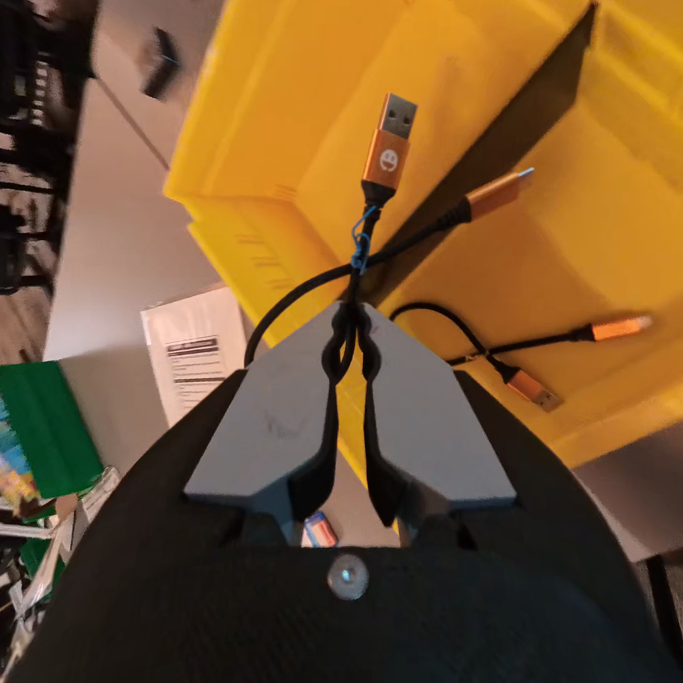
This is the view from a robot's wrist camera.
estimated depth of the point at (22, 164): 210.1 cm
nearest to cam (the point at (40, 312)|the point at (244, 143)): the point at (244, 143)
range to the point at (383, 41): 23.2 cm
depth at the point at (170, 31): 36.2 cm
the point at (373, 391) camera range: 8.9 cm
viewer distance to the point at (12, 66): 143.2 cm
